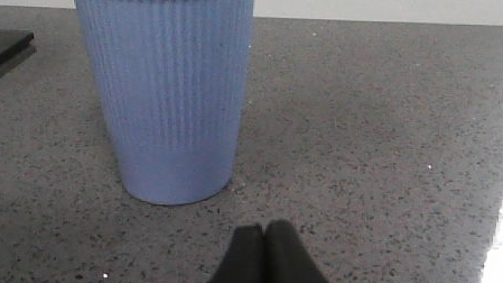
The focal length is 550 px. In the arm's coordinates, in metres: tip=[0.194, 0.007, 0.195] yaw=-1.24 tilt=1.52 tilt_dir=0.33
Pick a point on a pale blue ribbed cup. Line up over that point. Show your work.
Pale blue ribbed cup: pixel (165, 11)
Where the gripper would land: below the image
Gap right in the image: about -0.037 m
Gap up in the image: about 0.113 m
Image right, in the arm's axes = (cos(yaw), sin(yaw)) = (cos(-1.24), sin(-1.24)) = (0.325, -0.946)
Image up, in the arm's axes = (-sin(yaw), cos(yaw)) = (0.946, 0.325)
Move = gap right * image right + gap up * image up = -0.037 * (0.325, -0.946) + 0.113 * (0.946, 0.325) = (0.095, 0.072) m
Target = tip + move = (0.194, 0.007) + (0.095, 0.072) = (0.289, 0.079) m
Length of the move = sqrt(0.095^2 + 0.072^2) = 0.119 m
Lined up before moving (within 0.02 m)? 0.119 >= 0.02, so no
